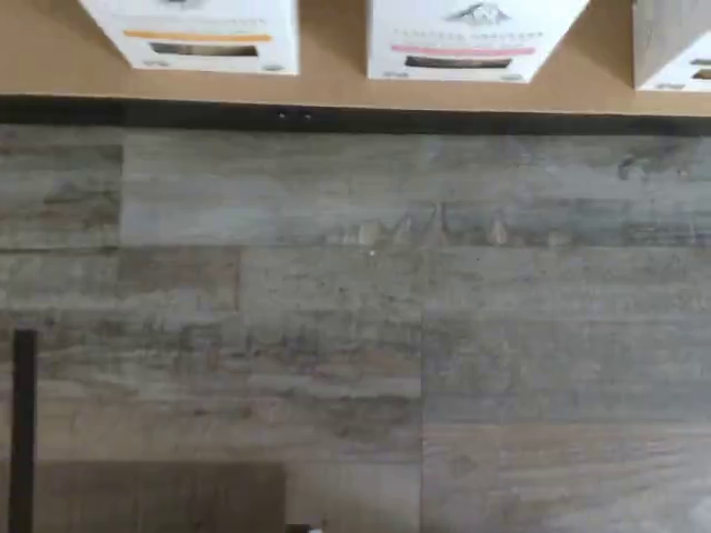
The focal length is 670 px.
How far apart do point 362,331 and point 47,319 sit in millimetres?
254

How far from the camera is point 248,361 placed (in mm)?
545

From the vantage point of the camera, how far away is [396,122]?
551mm

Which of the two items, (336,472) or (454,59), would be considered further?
(336,472)

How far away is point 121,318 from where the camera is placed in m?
0.55

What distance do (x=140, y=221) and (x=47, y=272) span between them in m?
0.08

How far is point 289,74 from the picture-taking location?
492 millimetres

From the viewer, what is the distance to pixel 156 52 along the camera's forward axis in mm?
457

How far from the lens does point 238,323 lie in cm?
54.7

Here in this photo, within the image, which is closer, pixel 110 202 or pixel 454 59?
pixel 454 59

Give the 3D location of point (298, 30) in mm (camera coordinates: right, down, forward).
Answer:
(-48, -178, 484)

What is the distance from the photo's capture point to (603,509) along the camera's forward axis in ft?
1.77

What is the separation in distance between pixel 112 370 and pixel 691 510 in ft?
1.57

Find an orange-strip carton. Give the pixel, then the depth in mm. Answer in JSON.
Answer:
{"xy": [194, 33], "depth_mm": 425}

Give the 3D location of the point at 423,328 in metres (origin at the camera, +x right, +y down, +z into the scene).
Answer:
(0.048, 0.041, 0.548)

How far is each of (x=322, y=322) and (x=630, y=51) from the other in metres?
0.31

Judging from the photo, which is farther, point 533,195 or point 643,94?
point 533,195

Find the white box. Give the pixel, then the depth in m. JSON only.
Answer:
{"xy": [667, 44], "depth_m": 0.441}

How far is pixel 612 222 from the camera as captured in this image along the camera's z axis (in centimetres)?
56.0
